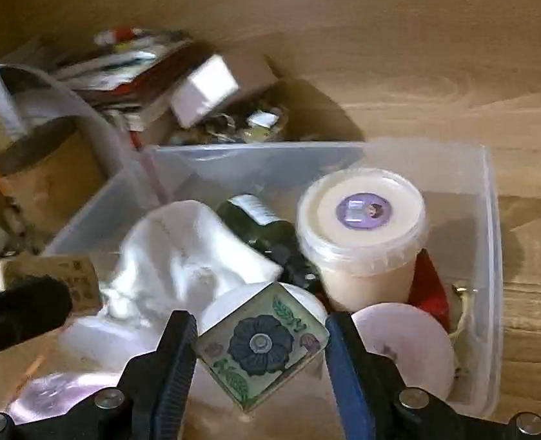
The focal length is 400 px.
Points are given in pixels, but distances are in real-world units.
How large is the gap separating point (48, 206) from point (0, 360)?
5.63 inches

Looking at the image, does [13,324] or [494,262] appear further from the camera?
[494,262]

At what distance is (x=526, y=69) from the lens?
0.262 meters

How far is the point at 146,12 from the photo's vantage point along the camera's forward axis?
364 millimetres

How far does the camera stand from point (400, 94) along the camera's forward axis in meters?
0.329

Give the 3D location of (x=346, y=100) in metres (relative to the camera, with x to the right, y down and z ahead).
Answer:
(0.071, -0.110, 0.354)

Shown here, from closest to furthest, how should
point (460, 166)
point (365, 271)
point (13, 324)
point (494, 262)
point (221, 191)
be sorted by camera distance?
point (13, 324), point (494, 262), point (365, 271), point (460, 166), point (221, 191)

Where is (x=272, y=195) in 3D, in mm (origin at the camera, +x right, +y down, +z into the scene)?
(1, -18, 295)

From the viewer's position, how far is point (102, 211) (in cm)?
26.7

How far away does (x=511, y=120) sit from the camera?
0.970 feet

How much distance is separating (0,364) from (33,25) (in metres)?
0.425

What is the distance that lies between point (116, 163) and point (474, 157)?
309mm

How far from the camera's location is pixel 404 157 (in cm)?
23.0

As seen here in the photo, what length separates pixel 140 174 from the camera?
301mm

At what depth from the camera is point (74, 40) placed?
1.373 ft

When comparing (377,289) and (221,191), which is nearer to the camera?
(377,289)

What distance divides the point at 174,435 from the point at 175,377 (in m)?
0.015

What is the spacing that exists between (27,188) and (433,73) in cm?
36.2

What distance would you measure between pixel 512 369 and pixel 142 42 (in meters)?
0.383

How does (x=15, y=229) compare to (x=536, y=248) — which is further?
(x=15, y=229)

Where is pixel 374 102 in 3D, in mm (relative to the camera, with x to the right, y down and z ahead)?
(95, -107, 344)

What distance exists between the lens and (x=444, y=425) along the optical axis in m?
0.066

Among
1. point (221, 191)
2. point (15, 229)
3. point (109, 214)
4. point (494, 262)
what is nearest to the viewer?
point (494, 262)
